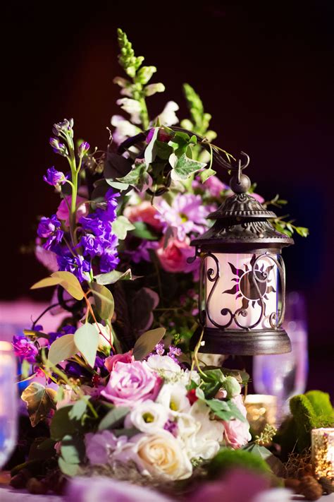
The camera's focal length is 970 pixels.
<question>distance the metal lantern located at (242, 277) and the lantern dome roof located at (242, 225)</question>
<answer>Straight line: 0.2 ft.</answer>
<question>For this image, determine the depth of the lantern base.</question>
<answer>I'd say 3.9 ft.</answer>
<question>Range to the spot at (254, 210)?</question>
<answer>Estimated at 4.0 ft.</answer>
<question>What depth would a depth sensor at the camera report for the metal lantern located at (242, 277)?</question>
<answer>The metal lantern located at (242, 277) sits about 4.0 ft away.</answer>
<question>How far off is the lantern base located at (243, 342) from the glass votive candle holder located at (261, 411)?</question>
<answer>The distance is about 0.4 ft.</answer>
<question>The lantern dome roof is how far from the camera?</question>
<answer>4.0 ft from the camera.</answer>
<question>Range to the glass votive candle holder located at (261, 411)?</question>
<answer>About 4.1 ft.</answer>
